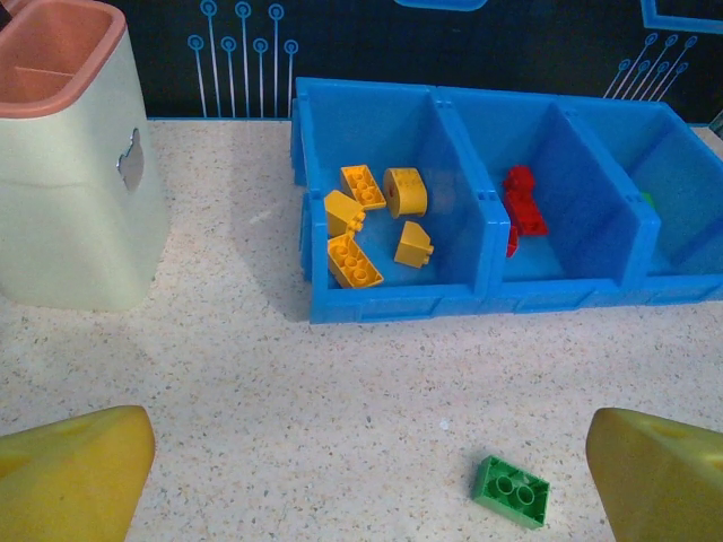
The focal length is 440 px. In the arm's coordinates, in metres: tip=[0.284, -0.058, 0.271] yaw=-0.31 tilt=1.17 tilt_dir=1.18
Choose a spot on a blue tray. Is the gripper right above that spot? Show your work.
Blue tray: pixel (616, 248)
Where the gripper would land: below the image
Error right in the image ≈ 0.270 m
Error up in the image ≈ 0.252 m
Image right, in the arm's axes = (cos(yaw), sin(yaw)) = (cos(-0.31), sin(-0.31)) = (0.952, -0.305)
Image up, in the arm's axes = (-sin(yaw), cos(yaw)) = (0.305, 0.952)
Move = error right · image right + error up · image up = 0.270 · (0.952, -0.305) + 0.252 · (0.305, 0.952) = (0.334, 0.158) m
New position = tip + move = (0.284, -0.058) + (0.334, 0.158) = (0.618, 0.100) m
Length of the move = √(0.334² + 0.158²) = 0.369 m
Lined up (within 0.02 m)? 0.369 ≥ 0.02, so no
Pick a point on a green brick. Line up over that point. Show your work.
Green brick: pixel (508, 490)
Where the gripper would land: below the image
Error right in the image ≈ 0.148 m
Error up in the image ≈ 0.047 m
Image right, in the arm's axes = (cos(yaw), sin(yaw)) = (cos(-0.31), sin(-0.31)) = (0.952, -0.305)
Image up, in the arm's axes = (-sin(yaw), cos(yaw)) = (0.305, 0.952)
Move = error right · image right + error up · image up = 0.148 · (0.952, -0.305) + 0.047 · (0.305, 0.952) = (0.155, 0.000) m
New position = tip + move = (0.284, -0.058) + (0.155, 0.000) = (0.439, -0.058) m
Length of the move = √(0.155² + 0.000²) = 0.155 m
Already lined up (within 0.02 m)? 0.155 ≥ 0.02, so no
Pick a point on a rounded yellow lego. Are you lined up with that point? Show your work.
Rounded yellow lego: pixel (404, 191)
Where the gripper would land: below the image
Error right in the image ≈ 0.075 m
Error up in the image ≈ 0.332 m
Image right, in the arm's axes = (cos(yaw), sin(yaw)) = (cos(-0.31), sin(-0.31)) = (0.952, -0.305)
Image up, in the arm's axes = (-sin(yaw), cos(yaw)) = (0.305, 0.952)
Move = error right · image right + error up · image up = 0.075 · (0.952, -0.305) + 0.332 · (0.305, 0.952) = (0.173, 0.293) m
New position = tip + move = (0.284, -0.058) + (0.173, 0.293) = (0.457, 0.235) m
Length of the move = √(0.173² + 0.293²) = 0.340 m
Lined up (within 0.02 m)? 0.340 ≥ 0.02, so no
